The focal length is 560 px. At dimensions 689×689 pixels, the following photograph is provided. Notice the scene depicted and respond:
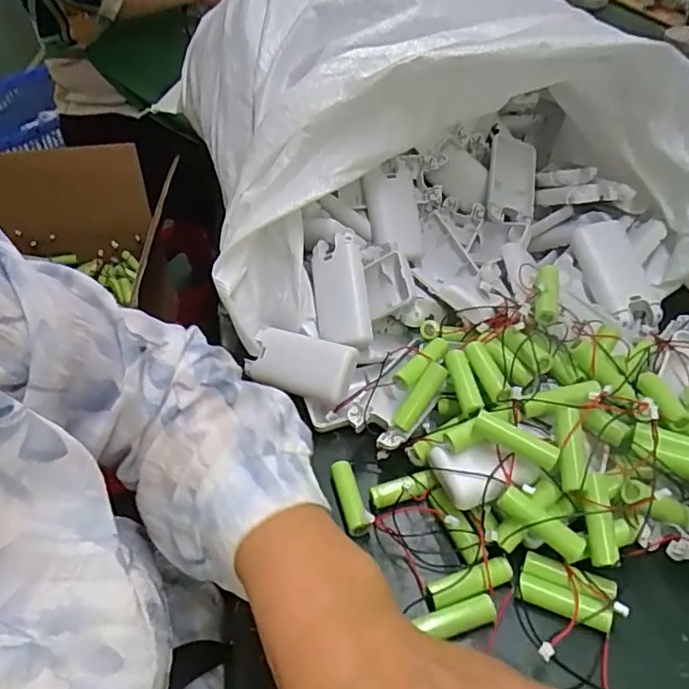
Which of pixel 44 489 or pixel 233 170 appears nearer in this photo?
pixel 44 489

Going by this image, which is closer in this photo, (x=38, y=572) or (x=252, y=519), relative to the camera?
(x=38, y=572)

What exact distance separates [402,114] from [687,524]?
1.145 ft

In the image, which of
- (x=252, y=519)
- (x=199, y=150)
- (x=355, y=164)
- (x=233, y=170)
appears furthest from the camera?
(x=199, y=150)

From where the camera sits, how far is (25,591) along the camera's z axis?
200 mm

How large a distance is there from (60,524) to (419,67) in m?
0.371

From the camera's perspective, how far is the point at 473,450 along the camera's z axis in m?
0.342

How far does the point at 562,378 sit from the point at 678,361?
102 mm

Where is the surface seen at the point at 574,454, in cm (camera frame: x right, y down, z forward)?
(13.2, 6.3, 32.2)

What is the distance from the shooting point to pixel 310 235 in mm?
462

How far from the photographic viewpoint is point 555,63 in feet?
1.367

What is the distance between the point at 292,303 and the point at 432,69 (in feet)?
0.663

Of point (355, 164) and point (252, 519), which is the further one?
point (355, 164)

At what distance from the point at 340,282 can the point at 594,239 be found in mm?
218

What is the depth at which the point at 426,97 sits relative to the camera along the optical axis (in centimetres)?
44.9

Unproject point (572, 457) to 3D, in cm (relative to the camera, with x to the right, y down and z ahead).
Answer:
(13.1, 6.5, 32.3)

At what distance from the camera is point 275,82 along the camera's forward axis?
48.0cm

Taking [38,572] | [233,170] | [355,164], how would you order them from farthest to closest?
1. [233,170]
2. [355,164]
3. [38,572]

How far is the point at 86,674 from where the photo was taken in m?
0.194

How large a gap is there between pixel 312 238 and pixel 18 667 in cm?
35.0

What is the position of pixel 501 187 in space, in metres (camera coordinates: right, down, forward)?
(0.145, -0.145, 0.521)

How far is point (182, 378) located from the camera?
318 mm

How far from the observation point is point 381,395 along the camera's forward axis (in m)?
0.399
